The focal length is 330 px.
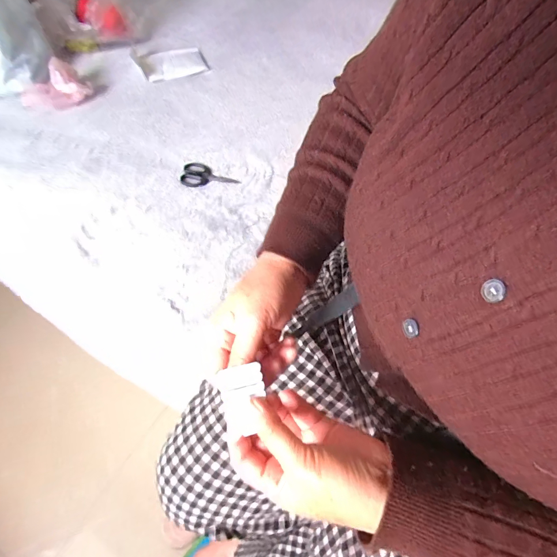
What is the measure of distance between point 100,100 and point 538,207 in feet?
2.94

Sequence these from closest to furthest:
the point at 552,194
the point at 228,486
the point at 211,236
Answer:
the point at 552,194 → the point at 228,486 → the point at 211,236

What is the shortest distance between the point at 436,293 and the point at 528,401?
2.70 inches

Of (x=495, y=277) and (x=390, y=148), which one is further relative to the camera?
(x=390, y=148)

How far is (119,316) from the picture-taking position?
0.51 m

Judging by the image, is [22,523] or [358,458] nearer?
[358,458]

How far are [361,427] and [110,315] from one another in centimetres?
40.5

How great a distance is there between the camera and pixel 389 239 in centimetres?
21.5

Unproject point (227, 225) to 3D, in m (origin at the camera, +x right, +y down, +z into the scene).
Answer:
(-0.095, -0.098, 0.610)

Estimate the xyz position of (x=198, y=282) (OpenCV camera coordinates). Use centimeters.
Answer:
(-13.1, 0.7, 54.1)

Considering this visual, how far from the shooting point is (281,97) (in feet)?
2.56

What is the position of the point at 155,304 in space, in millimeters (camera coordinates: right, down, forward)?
(-191, 41, 510)

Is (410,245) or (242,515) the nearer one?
(410,245)

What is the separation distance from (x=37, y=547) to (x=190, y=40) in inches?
51.87

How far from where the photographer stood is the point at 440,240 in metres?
0.19

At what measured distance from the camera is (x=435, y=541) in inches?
7.92

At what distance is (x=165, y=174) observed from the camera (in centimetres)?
66.1

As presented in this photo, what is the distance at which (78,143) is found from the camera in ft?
2.26

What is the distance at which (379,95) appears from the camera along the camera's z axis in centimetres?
28.3

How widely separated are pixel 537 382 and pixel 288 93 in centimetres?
80.8

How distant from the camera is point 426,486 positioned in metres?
0.22

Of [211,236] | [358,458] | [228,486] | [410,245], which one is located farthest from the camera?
[211,236]

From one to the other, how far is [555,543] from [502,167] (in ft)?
0.72
